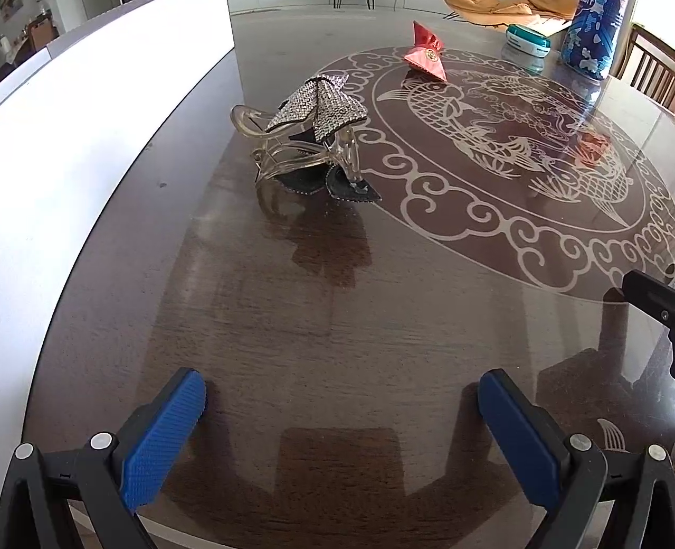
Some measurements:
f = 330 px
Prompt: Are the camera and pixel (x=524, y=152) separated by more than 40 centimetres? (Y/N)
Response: N

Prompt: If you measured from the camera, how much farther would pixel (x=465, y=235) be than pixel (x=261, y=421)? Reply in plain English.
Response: Approximately 4.4 centimetres.

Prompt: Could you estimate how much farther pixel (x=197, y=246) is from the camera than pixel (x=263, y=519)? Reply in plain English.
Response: My estimate is 6.1 centimetres.

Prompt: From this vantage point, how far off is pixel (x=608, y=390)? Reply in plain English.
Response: That's 10.5 centimetres.

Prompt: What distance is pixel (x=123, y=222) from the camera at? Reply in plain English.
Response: Somewhere near 15.9 centimetres.

